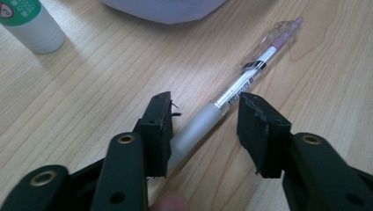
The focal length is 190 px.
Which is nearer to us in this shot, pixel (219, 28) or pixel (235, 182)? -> Pixel (235, 182).
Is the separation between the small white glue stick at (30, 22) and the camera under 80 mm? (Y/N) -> N.
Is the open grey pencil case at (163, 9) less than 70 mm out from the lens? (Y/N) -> N.
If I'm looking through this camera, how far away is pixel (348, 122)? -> 112 mm.
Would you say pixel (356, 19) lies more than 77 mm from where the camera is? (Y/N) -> Y.
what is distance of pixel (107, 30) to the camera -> 141 mm.
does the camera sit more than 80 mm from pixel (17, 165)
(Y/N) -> Y.
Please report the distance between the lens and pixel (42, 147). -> 106 mm.
